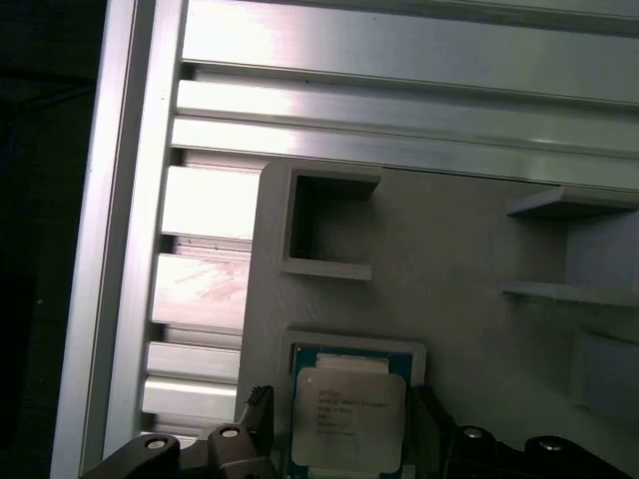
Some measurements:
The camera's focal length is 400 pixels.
Operator: What is the true 3D distance from the cpu near column 348, row 417 to point column 584, row 181? Report lengths in millimetres. Digits only.
Robot: 146
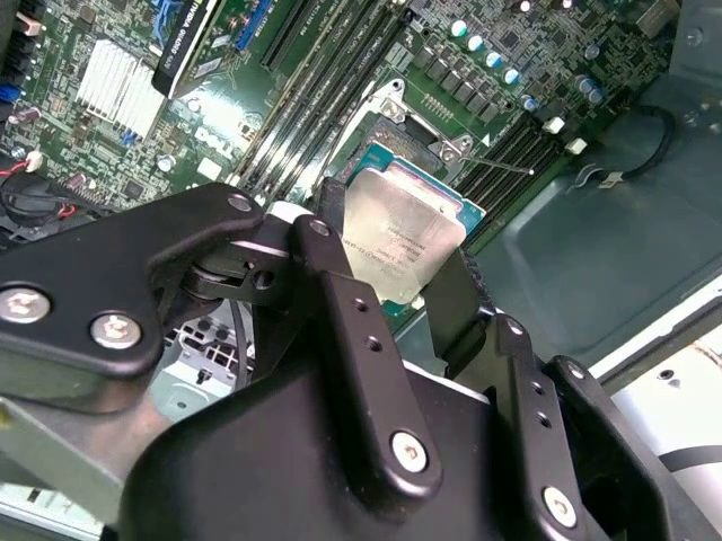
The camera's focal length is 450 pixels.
Operator: What is the true 3D distance from point column 323, row 479 to the cpu near column 405, row 239? Report lengths in millimetres. Digits only.
Robot: 102
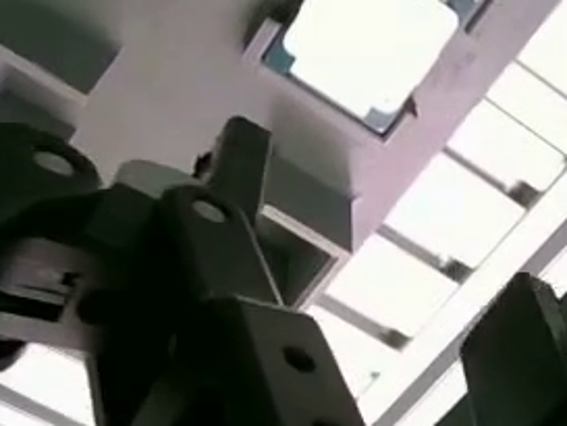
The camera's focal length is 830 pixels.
Operator: What is the true 3D distance from point column 304, row 175 to the cpu near column 372, row 28? Report lengths in millimetres. Digits only.
Robot: 61
